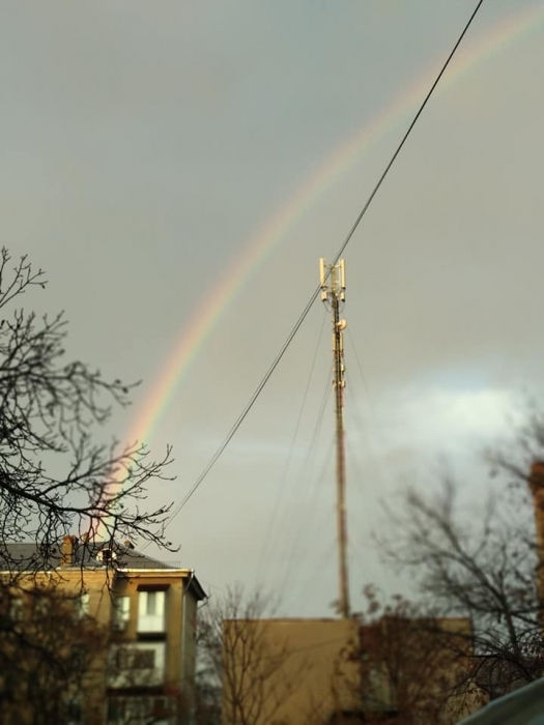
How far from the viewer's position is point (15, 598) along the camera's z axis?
4570 mm

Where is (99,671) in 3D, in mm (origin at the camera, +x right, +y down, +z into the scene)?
(-847, 1523, 4004)

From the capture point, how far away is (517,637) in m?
11.5

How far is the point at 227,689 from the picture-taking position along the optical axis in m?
4.13

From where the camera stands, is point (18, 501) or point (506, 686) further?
point (506, 686)

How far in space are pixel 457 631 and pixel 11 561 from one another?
509 cm

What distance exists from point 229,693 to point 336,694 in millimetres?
541

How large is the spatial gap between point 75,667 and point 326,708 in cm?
126

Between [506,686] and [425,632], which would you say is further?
[506,686]

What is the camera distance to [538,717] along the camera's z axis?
4.27m

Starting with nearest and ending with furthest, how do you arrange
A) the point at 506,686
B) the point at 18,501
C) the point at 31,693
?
1. the point at 31,693
2. the point at 18,501
3. the point at 506,686

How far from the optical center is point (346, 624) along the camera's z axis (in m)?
4.06

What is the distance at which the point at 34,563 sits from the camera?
8203 millimetres

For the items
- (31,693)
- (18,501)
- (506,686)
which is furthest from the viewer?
(506,686)

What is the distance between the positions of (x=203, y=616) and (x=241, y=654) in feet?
1.93

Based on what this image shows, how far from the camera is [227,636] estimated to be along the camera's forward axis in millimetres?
4266

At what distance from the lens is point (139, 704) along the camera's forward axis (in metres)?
3.96

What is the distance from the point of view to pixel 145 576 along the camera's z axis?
5.00 metres

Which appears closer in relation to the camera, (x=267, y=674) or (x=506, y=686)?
(x=267, y=674)

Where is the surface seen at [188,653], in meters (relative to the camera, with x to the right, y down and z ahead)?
(-0.43, 1.50, 4.20)

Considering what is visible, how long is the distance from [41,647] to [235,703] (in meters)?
1.00

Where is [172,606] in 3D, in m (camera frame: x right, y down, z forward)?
(-0.55, 1.36, 4.53)

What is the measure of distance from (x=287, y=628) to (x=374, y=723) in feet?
2.08
